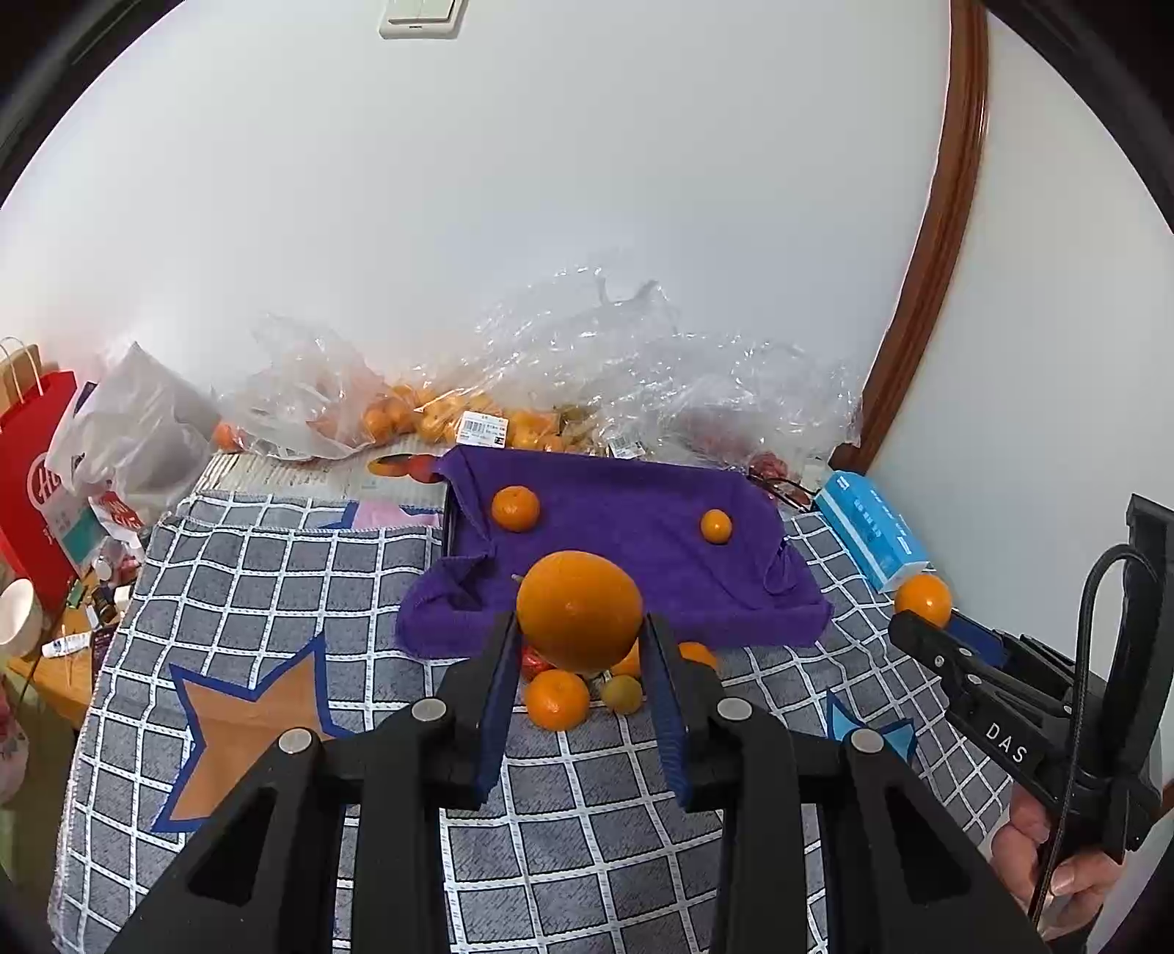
Side to side, the width of the small orange at <515, 508> is about 4 cm.
Looking through the camera, the large orange at <580, 610> is about 10 cm away.
The blue tissue pack at <878, 538> lies at a distance from the purple towel at <752, 591> of about 19 cm.
